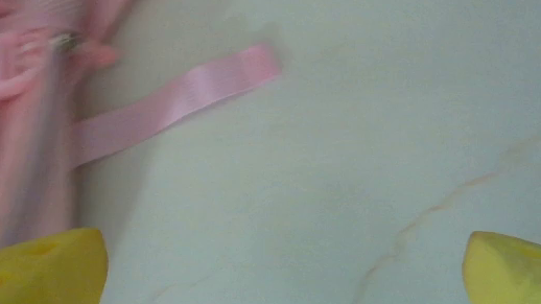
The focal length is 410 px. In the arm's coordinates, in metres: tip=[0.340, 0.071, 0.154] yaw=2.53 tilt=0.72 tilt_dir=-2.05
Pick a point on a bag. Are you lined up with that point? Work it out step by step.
Bag: pixel (10, 63)
Going straight down, the gripper lands at: (312, 226)
Offset right in the image ≈ -0.146 m
Offset up in the image ≈ 0.077 m
Image right, in the arm's axes = (cos(yaw), sin(yaw)) = (cos(2.53), sin(2.53)) = (-0.819, 0.574)
Image up, in the arm's axes = (-sin(yaw), cos(yaw)) = (-0.574, -0.819)
Move = offset right × image right + offset up × image up = -0.146 × (-0.819, 0.574) + 0.077 × (-0.574, -0.819) = (0.075, -0.147) m
Target = tip + move = (0.340, 0.071) + (0.075, -0.147) = (0.415, -0.076) m
Distance to move = √(0.075² + (-0.147)²) = 0.165 m
Lined up (within 0.02 m)? 0.165 ≥ 0.02, so no
